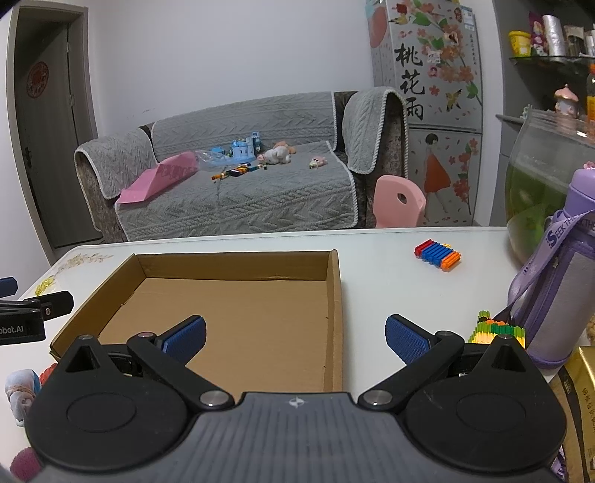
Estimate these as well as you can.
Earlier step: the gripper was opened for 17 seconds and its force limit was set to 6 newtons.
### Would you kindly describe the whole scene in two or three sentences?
A white table holds an open, empty cardboard box, some colourful toy blocks and a purple bottle, with black gripper parts in the foreground. Behind it is a sofa with grey covers and a few toys on it, along with a small pink chair and a decorated fridge. A large glass container with greenish contents stands on the right, near some shelves.

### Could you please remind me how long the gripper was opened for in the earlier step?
17 seconds

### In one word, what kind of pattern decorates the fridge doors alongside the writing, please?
Floral

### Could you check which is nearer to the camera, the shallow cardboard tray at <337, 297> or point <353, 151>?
shallow cardboard tray at <337, 297>

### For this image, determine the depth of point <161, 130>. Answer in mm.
1515

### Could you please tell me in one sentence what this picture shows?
Black robot grippers with blue pads are in front of a white table holding an open cardboard box, in a living room with a sofa behind.

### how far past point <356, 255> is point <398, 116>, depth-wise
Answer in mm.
490

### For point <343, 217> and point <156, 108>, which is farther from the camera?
point <156, 108>

